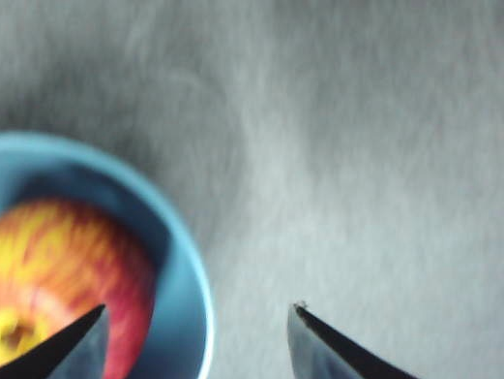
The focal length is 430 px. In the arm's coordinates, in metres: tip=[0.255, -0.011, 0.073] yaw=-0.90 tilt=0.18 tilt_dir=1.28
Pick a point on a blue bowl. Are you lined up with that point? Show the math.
Blue bowl: at (175, 233)
Going straight down, the gripper lands at: (210, 279)
Gap right in the picture ≈ -0.014 m
Gap up in the picture ≈ 0.018 m
Picture right, in the arm's axes = (cos(yaw), sin(yaw)) = (cos(-0.90), sin(-0.90)) = (0.622, -0.783)
Picture up, in the arm's axes = (-sin(yaw), cos(yaw)) = (0.783, 0.622)
Move = gap right × picture right + gap up × picture up = -0.014 × (0.622, -0.783) + 0.018 × (0.783, 0.622) = (0.005, 0.022) m
Goal = tip + move = (0.255, -0.011) + (0.005, 0.022) = (0.260, 0.011) m
Length of the move = √(0.005² + 0.022²) = 0.023 m
Lined up (within 0.02 m)? 0.023 ≥ 0.02, so no
